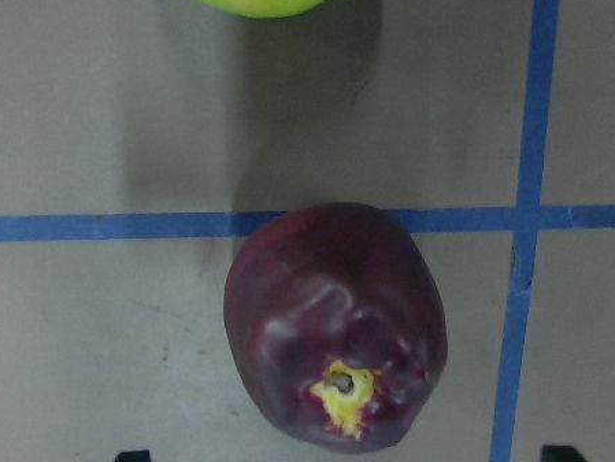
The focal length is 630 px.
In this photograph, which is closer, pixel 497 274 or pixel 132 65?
pixel 132 65

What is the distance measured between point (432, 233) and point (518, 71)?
0.066 meters

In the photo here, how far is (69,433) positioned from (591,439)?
0.220 metres

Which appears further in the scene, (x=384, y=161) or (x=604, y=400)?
(x=604, y=400)

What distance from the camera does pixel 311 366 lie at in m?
0.179

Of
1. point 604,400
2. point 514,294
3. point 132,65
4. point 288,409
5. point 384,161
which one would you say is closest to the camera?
point 288,409

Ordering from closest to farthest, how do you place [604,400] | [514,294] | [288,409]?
[288,409] → [514,294] → [604,400]

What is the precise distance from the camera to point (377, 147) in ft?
0.753

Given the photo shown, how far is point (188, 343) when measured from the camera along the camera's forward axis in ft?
0.795

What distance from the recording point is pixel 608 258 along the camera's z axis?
255 mm

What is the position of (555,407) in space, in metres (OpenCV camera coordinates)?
(0.106, 0.075, 0.272)

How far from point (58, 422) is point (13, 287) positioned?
0.058m

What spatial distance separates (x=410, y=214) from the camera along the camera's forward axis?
23.9cm

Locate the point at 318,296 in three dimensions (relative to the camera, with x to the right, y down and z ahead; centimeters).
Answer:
(0.3, 1.9, 18.2)

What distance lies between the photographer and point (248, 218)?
231mm

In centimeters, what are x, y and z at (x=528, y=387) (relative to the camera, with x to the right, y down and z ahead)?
(9.2, 6.5, 26.7)

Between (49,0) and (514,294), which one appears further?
(514,294)

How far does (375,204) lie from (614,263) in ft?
0.334

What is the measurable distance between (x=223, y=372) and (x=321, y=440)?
7.1 centimetres

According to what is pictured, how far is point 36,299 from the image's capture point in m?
0.230

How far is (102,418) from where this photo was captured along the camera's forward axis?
247 mm

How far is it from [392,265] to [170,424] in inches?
4.69

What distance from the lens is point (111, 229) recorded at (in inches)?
8.91
